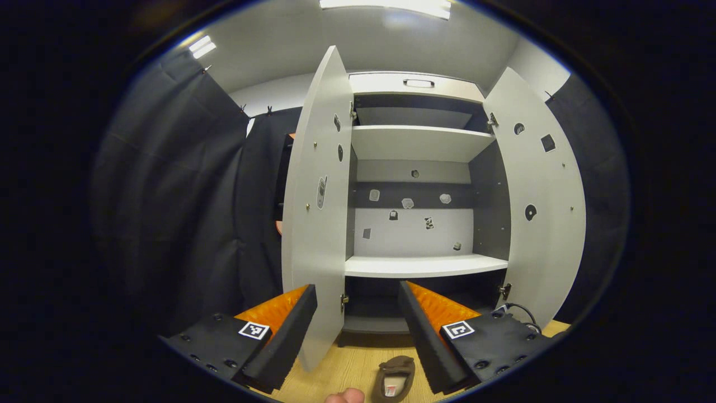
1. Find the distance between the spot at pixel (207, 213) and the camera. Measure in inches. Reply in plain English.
Roughly 25.7 inches.
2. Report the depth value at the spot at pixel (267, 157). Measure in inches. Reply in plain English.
Roughly 39.7 inches.
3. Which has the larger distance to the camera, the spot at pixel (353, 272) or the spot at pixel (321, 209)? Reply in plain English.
It would be the spot at pixel (353, 272).
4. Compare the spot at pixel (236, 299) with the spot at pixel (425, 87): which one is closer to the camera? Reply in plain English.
Going with the spot at pixel (425, 87).
